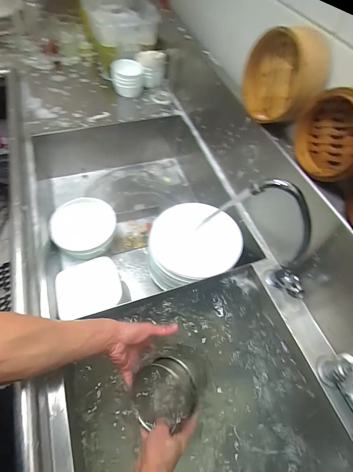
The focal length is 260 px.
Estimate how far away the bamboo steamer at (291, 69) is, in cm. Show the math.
Edge pixels: (282, 26), (282, 122)
Actual span ≈ 19.3 cm
Span in pixels = 122 - 26 = 96 px
Depth = focal length · actual span / span in pixels = 260 · 19.3 / 96 = 52.3 cm
